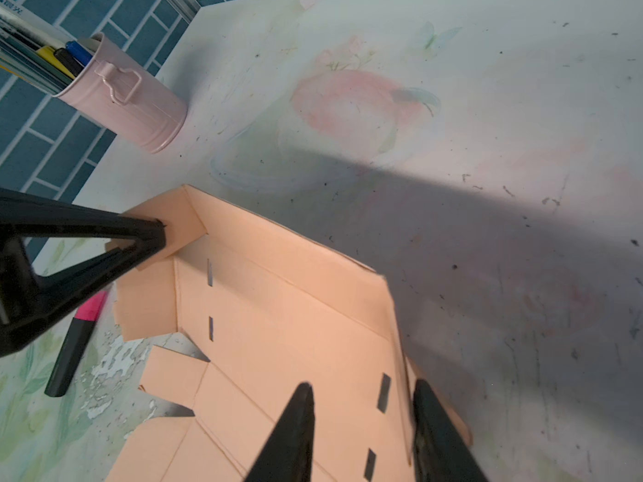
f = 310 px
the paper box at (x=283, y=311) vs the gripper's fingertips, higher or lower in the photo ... Higher
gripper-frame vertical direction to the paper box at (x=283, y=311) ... Down
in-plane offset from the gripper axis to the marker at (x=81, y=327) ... Left: 30.3 cm; down: 16.6 cm
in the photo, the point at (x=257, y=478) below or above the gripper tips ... Below
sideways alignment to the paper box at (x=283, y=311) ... Left: 4.1 cm
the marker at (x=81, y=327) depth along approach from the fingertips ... 18.9 cm
